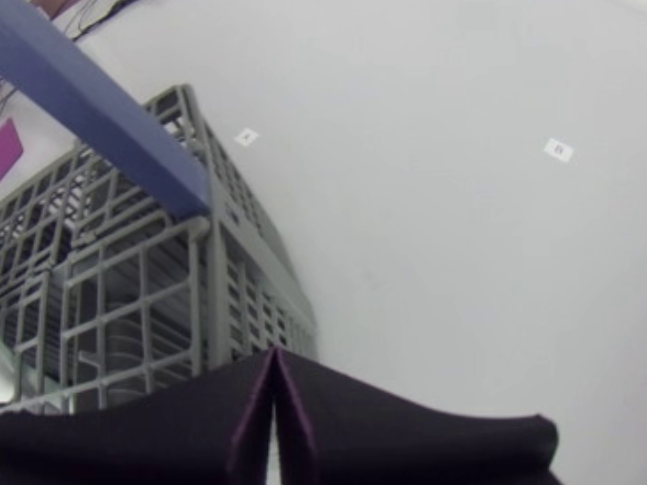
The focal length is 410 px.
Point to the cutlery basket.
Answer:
[135,290]

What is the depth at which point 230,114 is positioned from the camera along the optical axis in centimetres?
33.5

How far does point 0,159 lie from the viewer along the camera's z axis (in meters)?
0.495

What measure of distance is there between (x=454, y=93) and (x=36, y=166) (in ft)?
1.633

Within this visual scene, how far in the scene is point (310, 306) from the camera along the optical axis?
0.213m

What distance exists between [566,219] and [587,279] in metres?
0.038

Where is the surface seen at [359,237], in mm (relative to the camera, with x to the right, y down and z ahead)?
(21, -3, 235)

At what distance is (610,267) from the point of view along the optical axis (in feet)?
0.592

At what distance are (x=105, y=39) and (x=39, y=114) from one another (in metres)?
0.193

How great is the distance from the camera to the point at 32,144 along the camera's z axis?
1.542 ft

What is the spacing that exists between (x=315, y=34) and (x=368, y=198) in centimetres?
21.9

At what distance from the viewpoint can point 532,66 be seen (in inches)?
10.52

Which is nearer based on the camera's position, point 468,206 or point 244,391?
point 244,391

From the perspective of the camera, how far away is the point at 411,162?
252mm

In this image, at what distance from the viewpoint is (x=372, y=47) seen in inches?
12.99

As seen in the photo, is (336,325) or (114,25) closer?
(336,325)

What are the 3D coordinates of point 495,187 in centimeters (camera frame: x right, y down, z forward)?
(10.3, -3.3, 22.6)

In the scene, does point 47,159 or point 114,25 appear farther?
point 114,25
